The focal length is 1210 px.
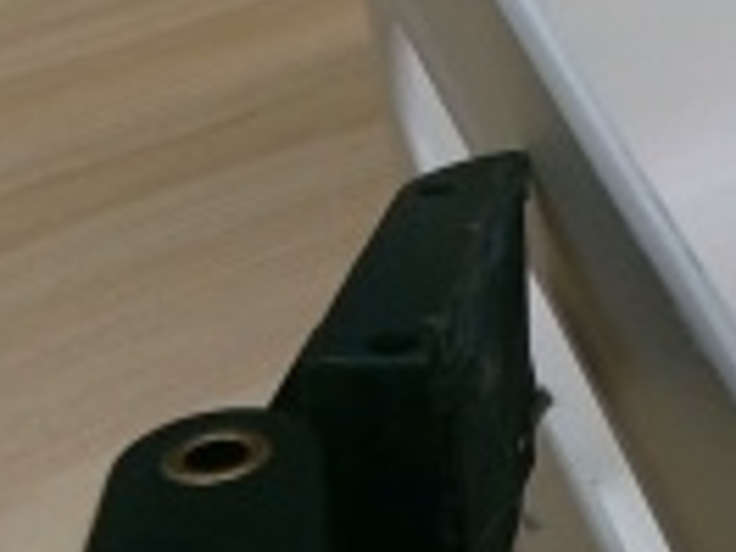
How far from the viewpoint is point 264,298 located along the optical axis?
25.7 centimetres

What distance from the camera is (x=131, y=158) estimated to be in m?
0.284

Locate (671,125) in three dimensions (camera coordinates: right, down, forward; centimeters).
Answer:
(6.5, -3.3, 25.4)

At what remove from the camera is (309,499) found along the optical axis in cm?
7.2

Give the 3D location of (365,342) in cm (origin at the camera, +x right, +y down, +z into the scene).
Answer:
(0.0, 0.4, 8.2)

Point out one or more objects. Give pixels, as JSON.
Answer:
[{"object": "bin wall", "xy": [699, 454]}]

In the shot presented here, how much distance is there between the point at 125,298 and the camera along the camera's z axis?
0.859 feet

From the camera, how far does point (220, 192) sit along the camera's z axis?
27.6 cm

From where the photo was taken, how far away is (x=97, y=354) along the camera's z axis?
25.5cm

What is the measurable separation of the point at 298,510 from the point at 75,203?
0.708ft

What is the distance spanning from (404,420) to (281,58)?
22.7cm

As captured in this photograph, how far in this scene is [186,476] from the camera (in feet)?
0.251

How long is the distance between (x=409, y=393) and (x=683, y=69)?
0.614 ft

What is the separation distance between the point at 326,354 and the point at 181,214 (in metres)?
0.196

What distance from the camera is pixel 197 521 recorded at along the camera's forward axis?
72 mm
